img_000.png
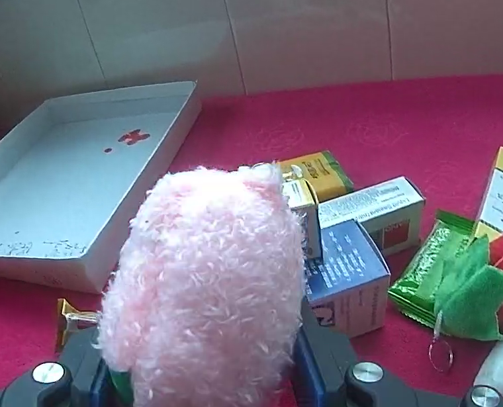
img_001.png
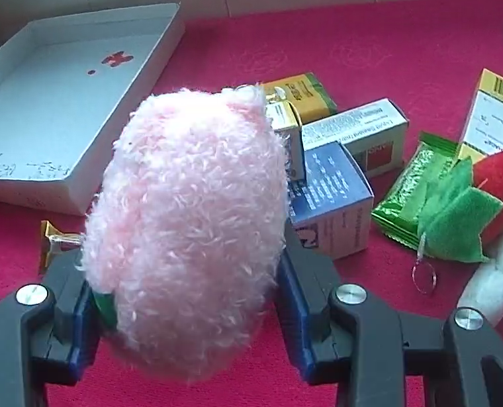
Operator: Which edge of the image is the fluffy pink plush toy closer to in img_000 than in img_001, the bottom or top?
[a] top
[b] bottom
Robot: b
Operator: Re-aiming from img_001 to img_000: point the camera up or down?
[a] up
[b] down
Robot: a
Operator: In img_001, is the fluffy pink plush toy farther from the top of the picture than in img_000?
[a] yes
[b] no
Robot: b
